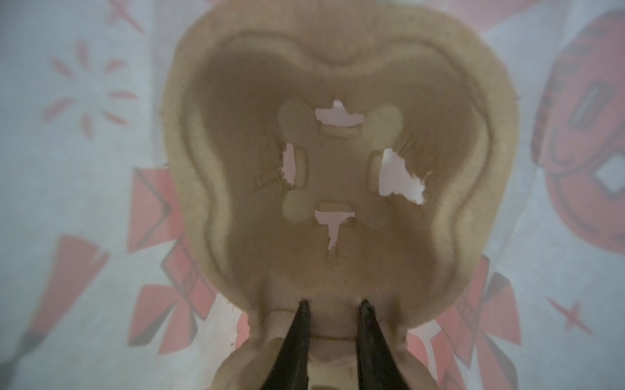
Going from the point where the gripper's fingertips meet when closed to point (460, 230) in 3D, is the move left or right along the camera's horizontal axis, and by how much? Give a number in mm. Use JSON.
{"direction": "right", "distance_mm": 42}

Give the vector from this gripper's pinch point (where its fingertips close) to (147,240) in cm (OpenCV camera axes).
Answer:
(-13.5, -1.4, 6.8)

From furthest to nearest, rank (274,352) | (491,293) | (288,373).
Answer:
(491,293), (274,352), (288,373)

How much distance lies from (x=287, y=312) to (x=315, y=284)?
15 mm

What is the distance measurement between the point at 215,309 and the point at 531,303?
0.257 meters

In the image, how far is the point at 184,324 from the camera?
19.4 cm

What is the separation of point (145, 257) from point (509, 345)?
310 millimetres

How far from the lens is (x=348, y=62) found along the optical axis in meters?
0.063

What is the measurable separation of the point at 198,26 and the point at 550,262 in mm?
233

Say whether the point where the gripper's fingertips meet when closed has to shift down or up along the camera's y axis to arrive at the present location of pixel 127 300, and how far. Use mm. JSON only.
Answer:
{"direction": "down", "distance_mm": 39}

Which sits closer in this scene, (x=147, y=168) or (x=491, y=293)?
(x=147, y=168)

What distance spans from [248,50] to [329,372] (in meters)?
0.106

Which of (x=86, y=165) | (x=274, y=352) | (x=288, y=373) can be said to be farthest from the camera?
(x=86, y=165)

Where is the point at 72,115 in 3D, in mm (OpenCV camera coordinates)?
(-153, -41, 129)

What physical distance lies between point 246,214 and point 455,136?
0.077 meters

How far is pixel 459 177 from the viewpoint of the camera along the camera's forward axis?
0.066 m

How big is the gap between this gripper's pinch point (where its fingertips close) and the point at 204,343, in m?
0.181

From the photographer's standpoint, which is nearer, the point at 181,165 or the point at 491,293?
the point at 181,165

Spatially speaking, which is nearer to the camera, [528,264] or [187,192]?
[187,192]

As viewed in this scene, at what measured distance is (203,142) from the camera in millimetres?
66

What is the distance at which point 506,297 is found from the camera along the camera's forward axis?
169mm

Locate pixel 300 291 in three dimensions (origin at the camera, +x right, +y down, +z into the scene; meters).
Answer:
(-0.012, 0.040, 0.090)

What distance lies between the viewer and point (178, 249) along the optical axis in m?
0.165

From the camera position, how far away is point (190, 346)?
0.675ft

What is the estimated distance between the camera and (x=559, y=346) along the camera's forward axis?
0.615ft

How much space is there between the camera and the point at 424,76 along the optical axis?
64 mm

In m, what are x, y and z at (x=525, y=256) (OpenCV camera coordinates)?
(0.139, 0.045, 0.155)
